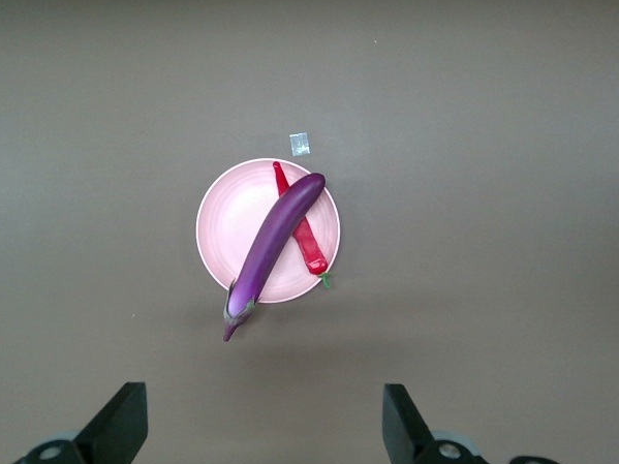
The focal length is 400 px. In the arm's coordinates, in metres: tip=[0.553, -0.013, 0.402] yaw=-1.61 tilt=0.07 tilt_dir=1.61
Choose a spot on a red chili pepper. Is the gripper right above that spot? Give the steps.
Red chili pepper: at (312, 254)
Where the gripper would land: (303, 261)
Gap right in the image: about 0.012 m
Gap up in the image: about 0.009 m
Image right, in the arm's axes = (cos(yaw), sin(yaw)) = (cos(-1.61), sin(-1.61)) = (-0.039, -0.999)
Image up, in the arm's axes = (-sin(yaw), cos(yaw)) = (0.999, -0.039)
Move = gap right * image right + gap up * image up = 0.012 * (-0.039, -0.999) + 0.009 * (0.999, -0.039) = (0.009, -0.012) m
Target = tip + move = (0.553, -0.013) + (0.009, -0.012) = (0.562, -0.025) m
Length of the move = sqrt(0.009^2 + (-0.012)^2) = 0.015 m
Lined up (within 0.02 m)? 0.015 < 0.02, so yes
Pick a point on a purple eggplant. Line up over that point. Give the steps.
Purple eggplant: at (291, 206)
Where the gripper would land: (303, 261)
Gap right in the image: about -0.014 m
Gap up in the image: about 0.075 m
Image right, in the arm's axes = (cos(yaw), sin(yaw)) = (cos(-1.61), sin(-1.61)) = (-0.039, -0.999)
Image up, in the arm's axes = (-sin(yaw), cos(yaw)) = (0.999, -0.039)
Move = gap right * image right + gap up * image up = -0.014 * (-0.039, -0.999) + 0.075 * (0.999, -0.039) = (0.075, 0.011) m
Target = tip + move = (0.553, -0.013) + (0.075, 0.011) = (0.628, -0.002) m
Length of the move = sqrt(0.075^2 + 0.011^2) = 0.076 m
Lined up to begin with (within 0.02 m)? 0.076 >= 0.02, so no
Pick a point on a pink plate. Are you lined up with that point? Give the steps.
Pink plate: at (237, 203)
Where the gripper would land: (303, 261)
Gap right in the image: about -0.094 m
Gap up in the image: about 0.079 m
Image right, in the arm's axes = (cos(yaw), sin(yaw)) = (cos(-1.61), sin(-1.61)) = (-0.039, -0.999)
Image up, in the arm's axes = (-sin(yaw), cos(yaw)) = (0.999, -0.039)
Move = gap right * image right + gap up * image up = -0.094 * (-0.039, -0.999) + 0.079 * (0.999, -0.039) = (0.083, 0.091) m
Target = tip + move = (0.553, -0.013) + (0.083, 0.091) = (0.636, 0.078) m
Length of the move = sqrt(0.083^2 + 0.091^2) = 0.123 m
Lined up (within 0.02 m)? 0.123 >= 0.02, so no
